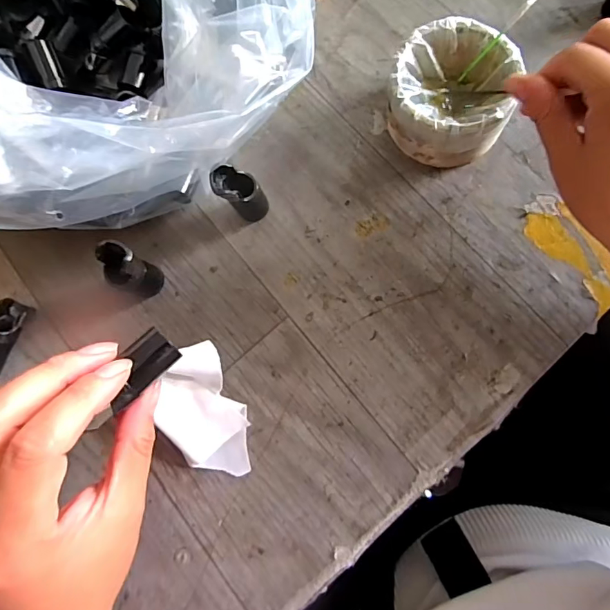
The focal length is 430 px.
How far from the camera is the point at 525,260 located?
279 millimetres

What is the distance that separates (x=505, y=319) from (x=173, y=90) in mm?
257

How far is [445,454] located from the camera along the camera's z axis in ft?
0.887

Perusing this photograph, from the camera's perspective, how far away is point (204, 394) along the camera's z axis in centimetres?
29.0

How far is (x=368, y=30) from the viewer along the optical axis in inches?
12.57

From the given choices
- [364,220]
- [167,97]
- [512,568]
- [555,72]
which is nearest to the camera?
[555,72]

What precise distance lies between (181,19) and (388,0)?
0.174 metres

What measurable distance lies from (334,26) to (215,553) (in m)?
0.379

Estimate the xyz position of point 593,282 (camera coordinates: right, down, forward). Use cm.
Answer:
(19.4, -1.5, 27.1)

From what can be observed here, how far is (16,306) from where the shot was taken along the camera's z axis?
0.319m

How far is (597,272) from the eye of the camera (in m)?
0.271

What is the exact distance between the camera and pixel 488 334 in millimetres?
276

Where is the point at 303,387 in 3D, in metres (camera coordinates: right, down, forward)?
(0.001, 0.052, 0.288)

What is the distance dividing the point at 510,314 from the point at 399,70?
0.177 meters

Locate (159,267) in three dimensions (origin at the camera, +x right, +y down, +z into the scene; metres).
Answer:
(-0.100, -0.027, 0.313)

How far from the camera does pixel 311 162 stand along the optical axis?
0.309 m

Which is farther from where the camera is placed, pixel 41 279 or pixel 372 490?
pixel 41 279

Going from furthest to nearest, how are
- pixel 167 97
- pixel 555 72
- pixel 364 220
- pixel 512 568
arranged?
1. pixel 512 568
2. pixel 364 220
3. pixel 167 97
4. pixel 555 72

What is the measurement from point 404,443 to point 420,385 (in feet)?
0.120

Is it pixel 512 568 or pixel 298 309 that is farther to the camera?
pixel 512 568

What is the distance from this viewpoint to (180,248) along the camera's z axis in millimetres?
313

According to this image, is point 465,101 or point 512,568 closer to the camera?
point 465,101

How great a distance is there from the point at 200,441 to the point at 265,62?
229 mm
